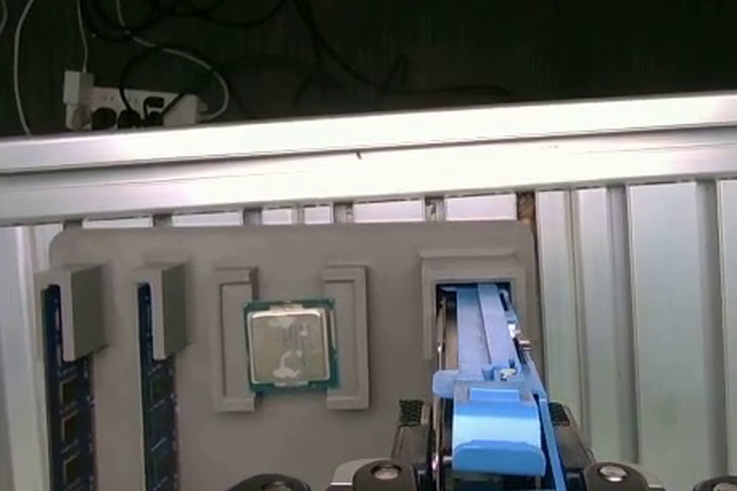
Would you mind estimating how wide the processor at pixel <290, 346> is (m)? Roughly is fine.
around 0.04m
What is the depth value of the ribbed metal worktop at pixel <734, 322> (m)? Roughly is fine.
around 0.28m
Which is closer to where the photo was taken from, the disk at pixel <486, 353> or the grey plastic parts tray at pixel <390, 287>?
the disk
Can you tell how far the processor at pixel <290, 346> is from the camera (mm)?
around 260mm
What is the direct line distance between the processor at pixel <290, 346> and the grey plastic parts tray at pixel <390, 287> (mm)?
around 47mm
